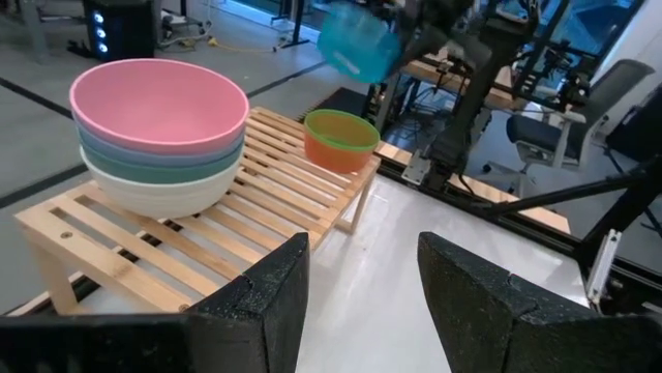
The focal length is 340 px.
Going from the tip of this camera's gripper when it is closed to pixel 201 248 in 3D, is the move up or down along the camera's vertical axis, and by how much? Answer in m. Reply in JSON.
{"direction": "down", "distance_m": 0.040}

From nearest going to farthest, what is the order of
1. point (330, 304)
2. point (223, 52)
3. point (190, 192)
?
point (190, 192) → point (330, 304) → point (223, 52)

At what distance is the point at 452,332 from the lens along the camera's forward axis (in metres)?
0.083

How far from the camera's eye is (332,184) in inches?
19.32

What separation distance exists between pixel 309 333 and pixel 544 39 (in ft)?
6.974

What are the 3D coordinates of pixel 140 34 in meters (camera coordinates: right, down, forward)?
(-1.812, -1.448, 3.093)

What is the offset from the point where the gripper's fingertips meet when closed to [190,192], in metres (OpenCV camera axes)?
(-0.141, -0.017, 0.195)

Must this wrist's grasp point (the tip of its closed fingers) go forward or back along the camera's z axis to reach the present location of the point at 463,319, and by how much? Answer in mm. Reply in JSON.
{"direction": "back", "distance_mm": 33}

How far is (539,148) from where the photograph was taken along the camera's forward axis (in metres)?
2.361

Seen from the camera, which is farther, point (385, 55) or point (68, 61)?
point (68, 61)

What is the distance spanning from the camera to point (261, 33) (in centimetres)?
486.7

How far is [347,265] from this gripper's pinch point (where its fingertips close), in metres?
0.511

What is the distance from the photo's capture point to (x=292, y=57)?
14.102ft

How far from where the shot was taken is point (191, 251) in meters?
0.334

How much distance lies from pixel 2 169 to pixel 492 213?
2269 millimetres

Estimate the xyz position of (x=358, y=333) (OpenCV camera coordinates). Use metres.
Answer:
(0.036, 0.215, 0.504)

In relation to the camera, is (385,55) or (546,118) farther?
(546,118)

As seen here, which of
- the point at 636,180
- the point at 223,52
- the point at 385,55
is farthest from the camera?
the point at 223,52

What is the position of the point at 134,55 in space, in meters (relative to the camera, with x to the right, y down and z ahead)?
(-1.887, -1.273, 3.139)

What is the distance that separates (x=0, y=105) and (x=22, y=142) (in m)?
0.501

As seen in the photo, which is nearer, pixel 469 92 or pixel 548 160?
pixel 469 92

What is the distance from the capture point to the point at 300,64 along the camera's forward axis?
4147mm

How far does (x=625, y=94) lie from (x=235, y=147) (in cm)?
268.2

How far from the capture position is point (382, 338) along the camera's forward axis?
50.5cm

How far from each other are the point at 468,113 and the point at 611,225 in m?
0.388

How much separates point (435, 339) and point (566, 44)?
294.2cm

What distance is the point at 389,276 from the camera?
0.608 m
